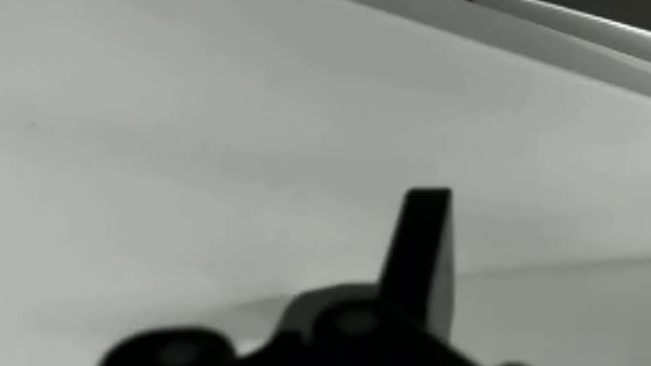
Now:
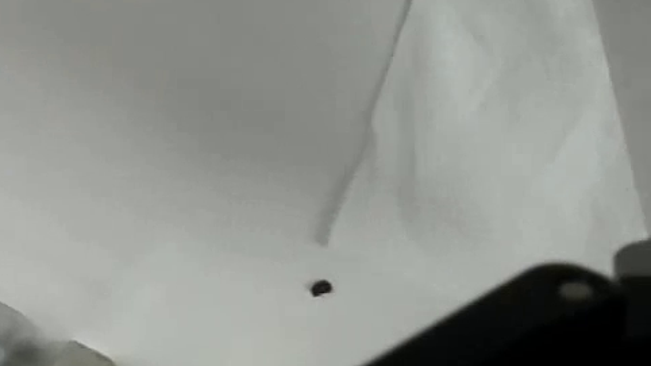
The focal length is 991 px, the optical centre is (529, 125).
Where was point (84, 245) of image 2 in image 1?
out of view
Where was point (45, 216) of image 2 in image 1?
out of view
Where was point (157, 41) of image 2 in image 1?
out of view
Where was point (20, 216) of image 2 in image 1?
out of view
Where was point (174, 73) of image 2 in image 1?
out of view
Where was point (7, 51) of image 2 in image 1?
out of view
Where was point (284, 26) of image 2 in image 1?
out of view
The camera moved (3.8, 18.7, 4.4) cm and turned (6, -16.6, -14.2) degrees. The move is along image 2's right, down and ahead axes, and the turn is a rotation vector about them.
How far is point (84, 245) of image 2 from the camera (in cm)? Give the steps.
In image 1: out of view, so can't triangulate
Depth ≈ 47.4 cm
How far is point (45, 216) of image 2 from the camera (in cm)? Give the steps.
In image 1: out of view, so can't triangulate
Depth ≈ 47.0 cm
